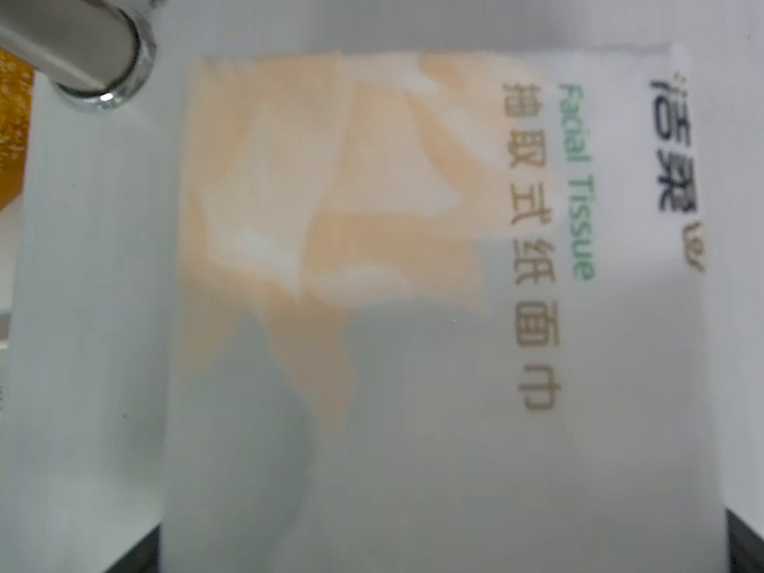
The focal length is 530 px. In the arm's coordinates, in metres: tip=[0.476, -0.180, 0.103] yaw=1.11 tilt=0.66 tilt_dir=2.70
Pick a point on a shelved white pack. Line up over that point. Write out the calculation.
Shelved white pack: at (445, 285)
Going straight down, the gripper lands at: (441, 490)
Error right in the image ≈ 0.002 m
Error up in the image ≈ 0.039 m
Image right, in the arm's axes = (cos(yaw), sin(yaw)) = (cos(1.11), sin(1.11)) = (0.445, 0.896)
Image up, in the arm's axes = (-sin(yaw), cos(yaw)) = (-0.896, 0.445)
Move = error right * image right + error up * image up = 0.002 * (0.445, 0.896) + 0.039 * (-0.896, 0.445) = (-0.034, 0.019) m
Goal = tip + move = (0.476, -0.180) + (-0.034, 0.019) = (0.442, -0.161) m
Length of the move = sqrt((-0.034)^2 + 0.019^2) = 0.039 m
Lined up before the move (within 0.02 m)? 0.039 >= 0.02, so no
